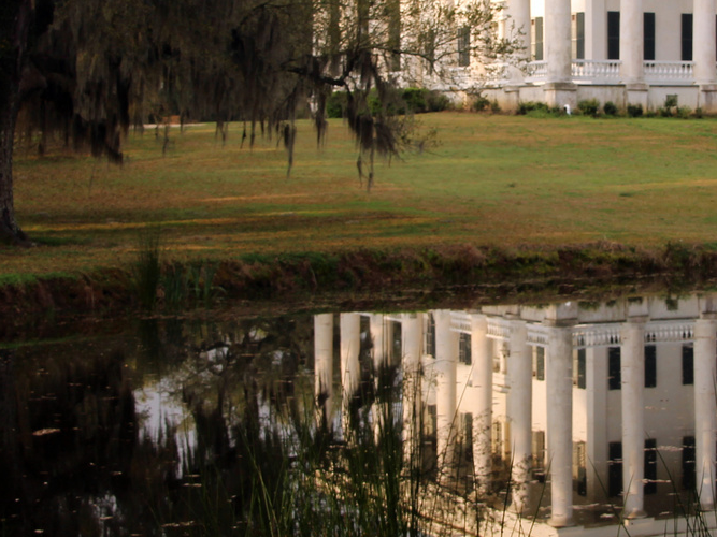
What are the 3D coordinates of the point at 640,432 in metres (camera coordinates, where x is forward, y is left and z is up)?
(13.00, -2.34, -1.37)

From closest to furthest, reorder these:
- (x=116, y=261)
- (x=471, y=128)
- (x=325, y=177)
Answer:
1. (x=116, y=261)
2. (x=325, y=177)
3. (x=471, y=128)

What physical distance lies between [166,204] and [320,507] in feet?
71.8

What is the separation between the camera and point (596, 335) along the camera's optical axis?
18.2m

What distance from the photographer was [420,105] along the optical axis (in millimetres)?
48246

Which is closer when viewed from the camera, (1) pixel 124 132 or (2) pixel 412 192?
(1) pixel 124 132

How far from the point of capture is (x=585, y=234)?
2464 centimetres

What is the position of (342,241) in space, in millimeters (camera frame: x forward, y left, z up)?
(23808, 232, 415)

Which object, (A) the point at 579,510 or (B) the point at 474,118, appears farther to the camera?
(B) the point at 474,118

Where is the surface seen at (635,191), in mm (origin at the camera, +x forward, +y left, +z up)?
(30879, -5500, 1517)

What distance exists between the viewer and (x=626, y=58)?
50.6 metres

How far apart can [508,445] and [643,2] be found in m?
43.1

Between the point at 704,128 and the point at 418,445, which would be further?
the point at 704,128

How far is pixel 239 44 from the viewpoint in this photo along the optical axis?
2282cm

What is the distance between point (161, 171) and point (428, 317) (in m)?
16.0

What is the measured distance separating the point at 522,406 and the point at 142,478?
4071 millimetres

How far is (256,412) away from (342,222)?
1274 centimetres

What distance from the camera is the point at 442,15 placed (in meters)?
25.4

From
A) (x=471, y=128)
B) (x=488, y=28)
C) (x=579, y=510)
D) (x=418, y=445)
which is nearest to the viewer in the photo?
(x=418, y=445)

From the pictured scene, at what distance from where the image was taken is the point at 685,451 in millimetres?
12034

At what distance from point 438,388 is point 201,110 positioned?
942 cm

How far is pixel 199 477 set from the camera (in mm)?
11258

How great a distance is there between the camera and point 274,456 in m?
11.6
